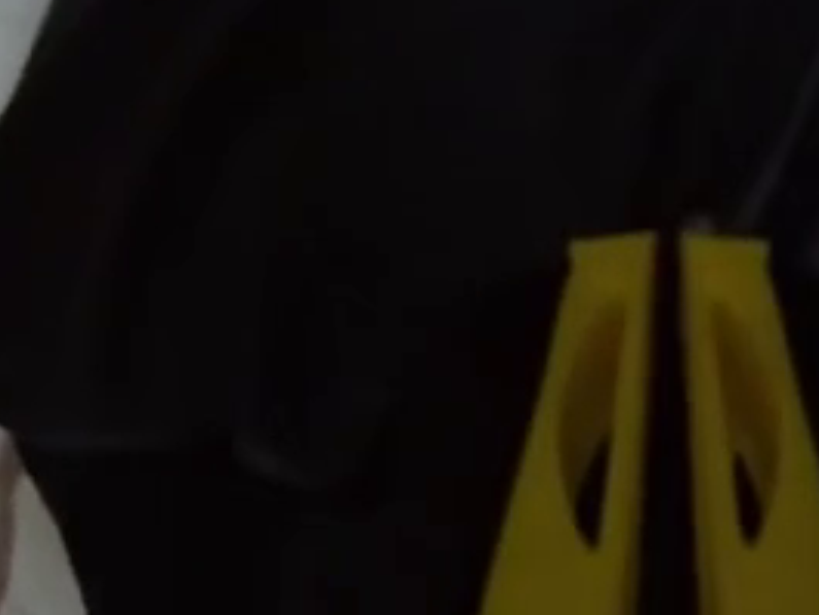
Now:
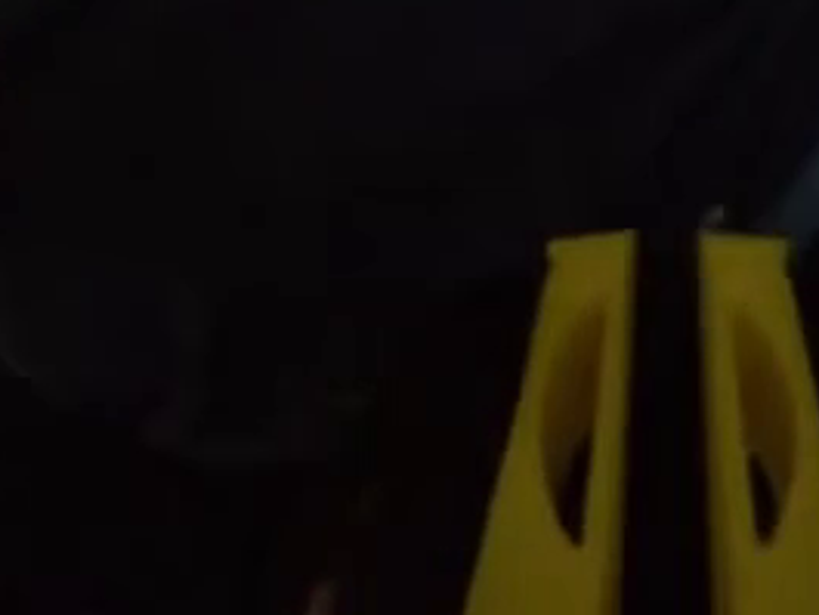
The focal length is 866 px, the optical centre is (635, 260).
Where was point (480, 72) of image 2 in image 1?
[478, 93]
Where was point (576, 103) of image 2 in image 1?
[572, 102]
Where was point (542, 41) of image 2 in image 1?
[528, 51]
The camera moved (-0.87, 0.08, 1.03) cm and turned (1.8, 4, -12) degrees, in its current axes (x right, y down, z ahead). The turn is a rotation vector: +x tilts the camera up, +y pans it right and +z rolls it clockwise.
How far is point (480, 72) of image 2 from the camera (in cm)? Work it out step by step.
In image 1: (478, 93)
Lens distortion: small
Corrected for the turn = (478, 93) rotated by (-1.8, -4, 12) degrees = (452, 83)
Shift in x = 452 - 480 = -28 px
Pixels from centre = 452 - 635 = -183 px
Depth = (focal length · move right - pixels from centre · move ahead) / shift = (866 · (-0.87) - (-183) · 1.03) / (-28) = (-753.42 - (-188.49)) / (-28) = -564.93 / (-28) = 20.2 cm
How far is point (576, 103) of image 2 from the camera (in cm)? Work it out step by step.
In image 1: (572, 102)
Lens distortion: small
Corrected for the turn = (572, 102) rotated by (-1.8, -4, 12) degrees = (543, 113)
Shift in x = 543 - 576 = -33 px
Pixels from centre = 543 - 635 = -92 px
Depth = (focal length · move right - pixels from centre · move ahead) / shift = (866 · (-0.87) - (-92) · 1.03) / (-33) = (-753.42 - (-94.76)) / (-33) = -658.66 / (-33) = 20.0 cm
